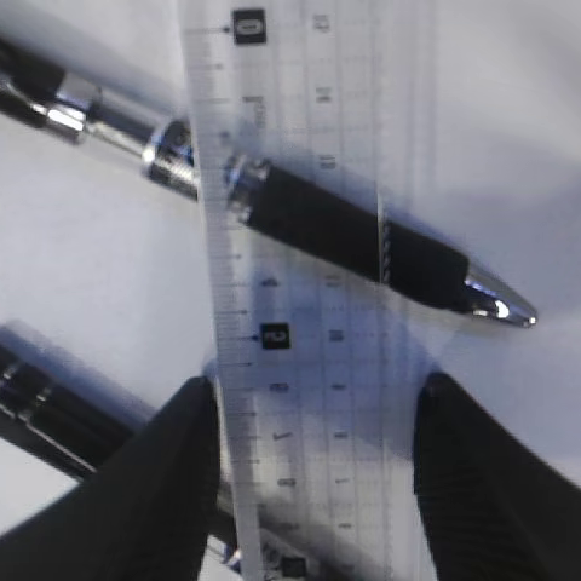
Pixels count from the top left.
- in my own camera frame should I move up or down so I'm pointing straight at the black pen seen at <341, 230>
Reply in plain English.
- That's a move up.
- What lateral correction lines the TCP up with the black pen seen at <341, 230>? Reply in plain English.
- Roughly 0.5 centimetres right for the black pen seen at <341, 230>.
